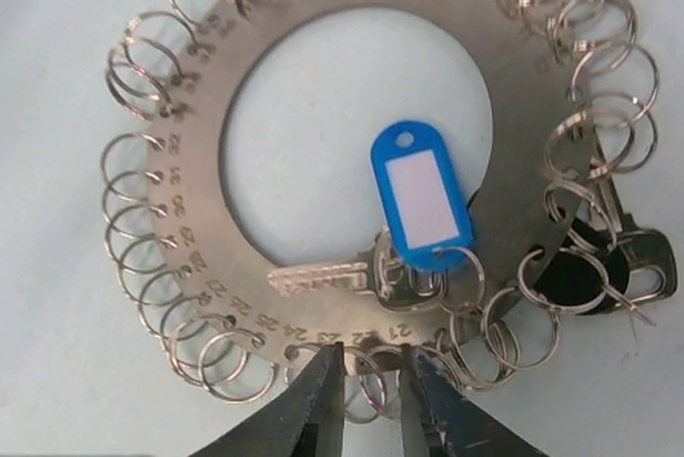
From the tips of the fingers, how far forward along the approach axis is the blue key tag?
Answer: 46 mm
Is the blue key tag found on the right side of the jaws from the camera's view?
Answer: yep
